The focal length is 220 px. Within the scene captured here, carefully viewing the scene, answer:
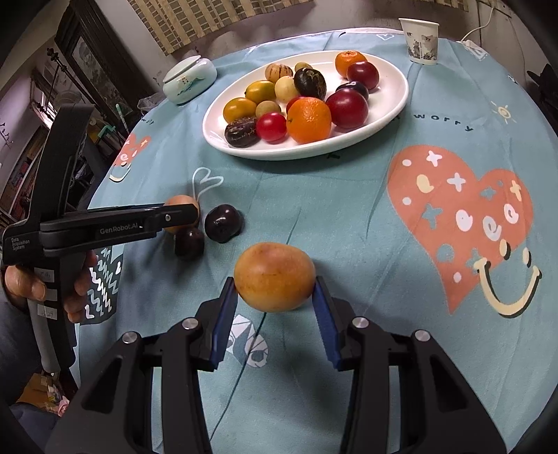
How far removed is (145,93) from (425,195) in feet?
5.753

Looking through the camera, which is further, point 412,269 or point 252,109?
point 252,109

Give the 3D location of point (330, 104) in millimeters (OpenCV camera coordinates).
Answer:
(49, -110, 164)

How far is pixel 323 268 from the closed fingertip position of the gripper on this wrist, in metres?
0.036

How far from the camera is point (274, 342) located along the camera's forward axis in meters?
0.132

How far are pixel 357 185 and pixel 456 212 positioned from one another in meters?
0.085

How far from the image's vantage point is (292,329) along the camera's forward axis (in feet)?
0.436

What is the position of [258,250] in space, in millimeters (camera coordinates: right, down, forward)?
(-9, 11, 105)

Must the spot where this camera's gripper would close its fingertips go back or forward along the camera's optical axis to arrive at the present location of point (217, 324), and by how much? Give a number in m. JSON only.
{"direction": "back", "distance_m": 0.055}

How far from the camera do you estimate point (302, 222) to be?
0.164 meters

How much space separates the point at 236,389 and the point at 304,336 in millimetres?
67

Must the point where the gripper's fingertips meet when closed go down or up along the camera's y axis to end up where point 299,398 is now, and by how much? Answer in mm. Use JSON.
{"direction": "down", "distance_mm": 76}

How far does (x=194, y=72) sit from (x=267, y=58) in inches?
6.31

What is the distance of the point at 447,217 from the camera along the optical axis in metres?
0.121

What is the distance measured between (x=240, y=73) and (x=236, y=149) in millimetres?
330

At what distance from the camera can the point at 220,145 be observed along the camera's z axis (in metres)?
0.195

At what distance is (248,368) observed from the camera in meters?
0.128

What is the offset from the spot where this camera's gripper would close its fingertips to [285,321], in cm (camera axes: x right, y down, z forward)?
(0.5, 2.7, 0.7)

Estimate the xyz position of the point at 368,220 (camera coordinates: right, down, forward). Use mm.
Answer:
(66, -6, 146)

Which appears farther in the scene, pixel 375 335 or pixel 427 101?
pixel 427 101

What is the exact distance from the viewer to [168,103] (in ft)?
1.467

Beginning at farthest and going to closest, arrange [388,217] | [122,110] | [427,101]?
[122,110] > [427,101] > [388,217]

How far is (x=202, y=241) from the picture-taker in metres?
0.182

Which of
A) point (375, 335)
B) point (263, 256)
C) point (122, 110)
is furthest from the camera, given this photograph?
point (122, 110)

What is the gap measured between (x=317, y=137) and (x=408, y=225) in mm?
99

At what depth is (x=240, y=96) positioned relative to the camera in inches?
10.89

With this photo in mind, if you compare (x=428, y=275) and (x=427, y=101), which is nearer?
(x=428, y=275)
